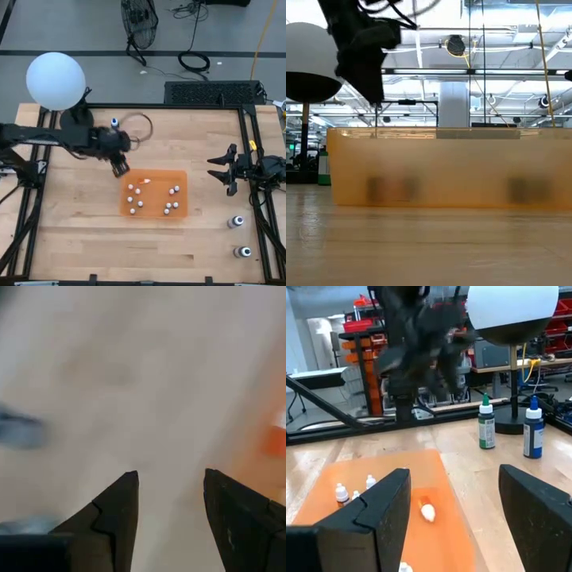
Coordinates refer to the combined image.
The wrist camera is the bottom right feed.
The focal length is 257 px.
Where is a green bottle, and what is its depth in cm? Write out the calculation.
Location: (484, 429)
Edge pixels: (485, 393), (487, 448)
Size in the image = √((487 − 485)² + (448 − 393)²) = 55 px
Physical size ≈ 12.1 cm
Distance = focal length × physical size / size in the image = 257 × 12.1 / 55 = 56.5 cm
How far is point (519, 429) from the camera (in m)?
0.620
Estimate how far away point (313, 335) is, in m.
4.541
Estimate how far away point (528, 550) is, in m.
0.081
